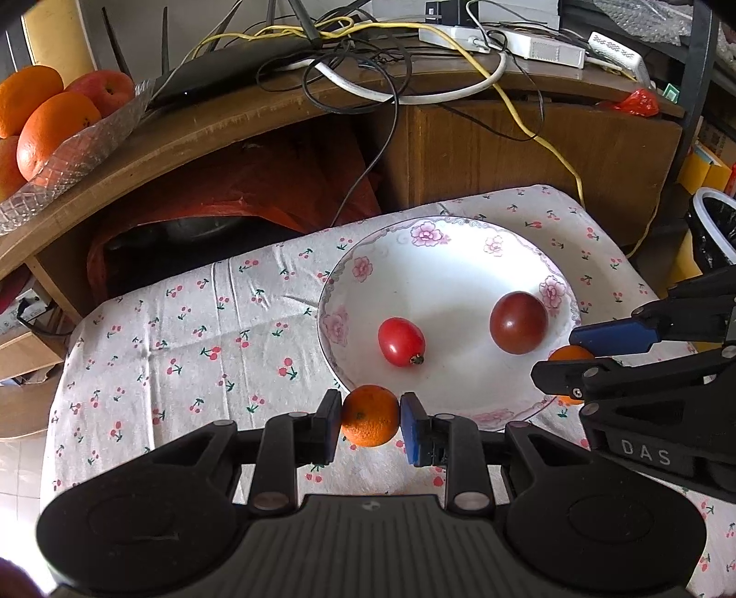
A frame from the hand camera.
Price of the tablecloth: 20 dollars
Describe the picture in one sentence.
A black gripper holds a small orange fruit near a flower-patterned dish on a cloth-covered table, with more fruit and tangled cables on a wooden shelf behind.
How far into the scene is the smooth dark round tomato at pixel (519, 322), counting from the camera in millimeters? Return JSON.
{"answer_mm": 203}
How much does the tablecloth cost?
20 dollars
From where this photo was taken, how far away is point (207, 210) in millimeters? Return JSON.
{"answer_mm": 298}
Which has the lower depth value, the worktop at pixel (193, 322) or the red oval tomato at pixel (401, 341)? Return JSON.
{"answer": "red oval tomato"}
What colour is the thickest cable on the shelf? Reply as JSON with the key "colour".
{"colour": "white"}
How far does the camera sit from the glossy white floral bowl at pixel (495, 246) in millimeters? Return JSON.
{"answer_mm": 265}
